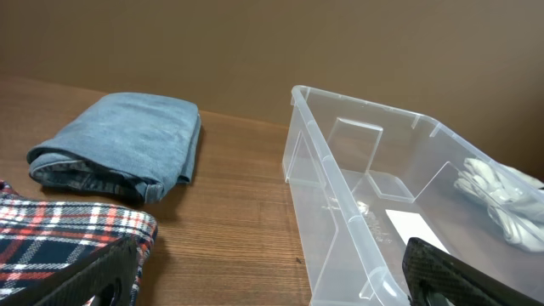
The fabric seen at x=514, y=207: left or right of the hand?
(a) right (b) left
a
Determine how far the end effector tips are from the cloth seen at x=120, y=153.
(a) 0.29 meters (b) 0.14 meters (c) 1.22 meters (d) 0.60 meters
a
If the hand keeps moving straight where it points, how far until the fingertips are level with the fabric seen at x=514, y=207?
(a) 0.10 meters (b) 0.20 meters
b
